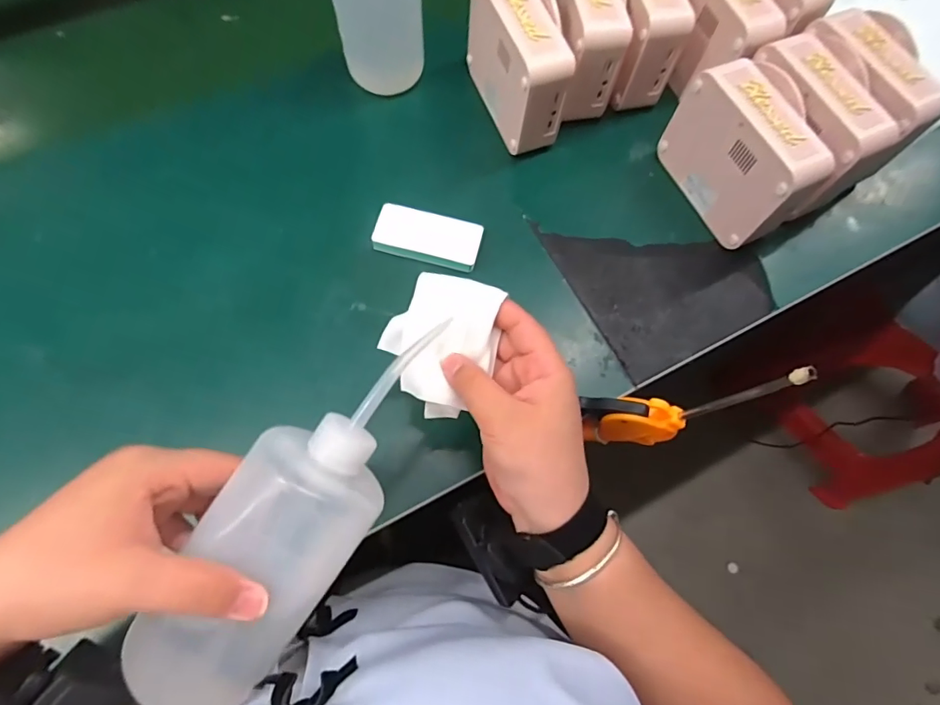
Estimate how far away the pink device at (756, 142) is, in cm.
42.8
